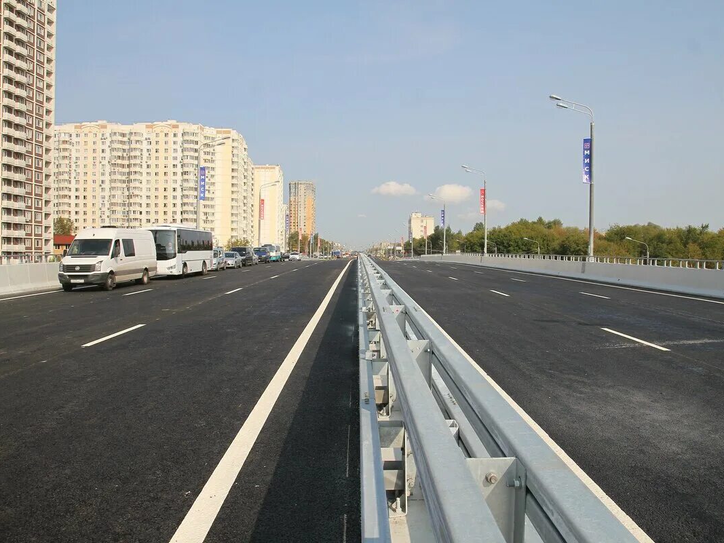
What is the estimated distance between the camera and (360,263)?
2044 cm

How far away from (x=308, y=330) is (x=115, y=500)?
791 cm

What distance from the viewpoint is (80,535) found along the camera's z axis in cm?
349

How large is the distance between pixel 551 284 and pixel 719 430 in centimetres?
2295

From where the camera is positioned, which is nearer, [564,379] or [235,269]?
[564,379]

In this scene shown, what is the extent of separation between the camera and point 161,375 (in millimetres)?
7714

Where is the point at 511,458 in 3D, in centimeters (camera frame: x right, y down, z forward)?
(53, 66, 205)

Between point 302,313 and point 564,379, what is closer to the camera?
point 564,379

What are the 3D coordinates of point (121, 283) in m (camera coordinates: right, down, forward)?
(-11.72, 0.58, 28.56)

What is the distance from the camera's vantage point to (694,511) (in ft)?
12.3

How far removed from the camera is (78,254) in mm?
23146

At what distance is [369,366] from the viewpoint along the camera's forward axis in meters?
5.78

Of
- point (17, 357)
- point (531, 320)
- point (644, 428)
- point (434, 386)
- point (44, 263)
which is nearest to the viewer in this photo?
point (434, 386)

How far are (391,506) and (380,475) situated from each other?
354 mm

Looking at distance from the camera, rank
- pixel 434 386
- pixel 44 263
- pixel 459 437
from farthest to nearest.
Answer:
pixel 44 263 → pixel 434 386 → pixel 459 437

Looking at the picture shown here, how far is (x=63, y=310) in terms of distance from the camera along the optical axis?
51.3 feet

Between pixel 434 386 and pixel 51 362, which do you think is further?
pixel 51 362

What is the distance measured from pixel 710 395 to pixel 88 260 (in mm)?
21721

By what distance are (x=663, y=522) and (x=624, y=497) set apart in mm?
386

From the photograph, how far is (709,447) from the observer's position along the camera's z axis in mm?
4992

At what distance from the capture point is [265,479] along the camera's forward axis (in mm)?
4299

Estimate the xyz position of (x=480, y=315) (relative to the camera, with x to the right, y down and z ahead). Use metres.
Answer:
(2.98, 1.10, 14.49)

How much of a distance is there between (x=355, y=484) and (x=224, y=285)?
22.5 meters
